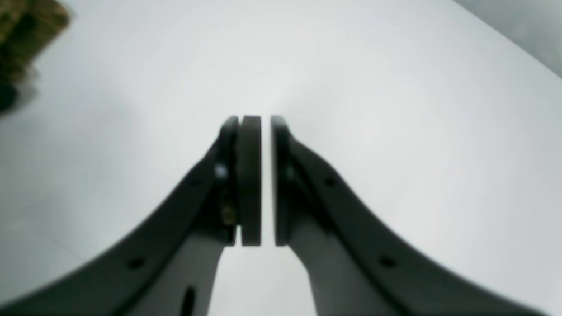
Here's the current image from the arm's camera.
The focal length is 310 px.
Q1. Compare the depth of pixel (270, 280) and pixel (504, 121); which is closer to the camera? Answer in JSON.
A1. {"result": "pixel (270, 280)"}

Q2. What's the camera depth reading for pixel (500, 254) in millimeters? Answer in JSON.
A2. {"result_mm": 345}

Q3. Estimate the true distance between pixel (504, 121) and pixel (281, 35). Report lengths in millimeters. Answer in JSON.
A3. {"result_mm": 314}

Q4. What's the depth to pixel (60, 231) in millimeters? Answer in JSON.
A4. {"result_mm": 231}

Q5. I'd like the distance from the camera to pixel (127, 226). Report lengths in millimeters. Answer in JSON.
A5. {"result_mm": 245}

Q6. From where this photo was taken, how far away is pixel (103, 42) in millimeters? Answer in JSON.
A6. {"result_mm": 297}

Q7. Find the distance between pixel (60, 231) and pixel (270, 280). Report lengths in millimeters. Answer in JSON.
A7. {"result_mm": 174}

Q8. How far is pixel (500, 254) away from pixel (127, 226) in millimeters? Answer in JSON.
A8. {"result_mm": 380}

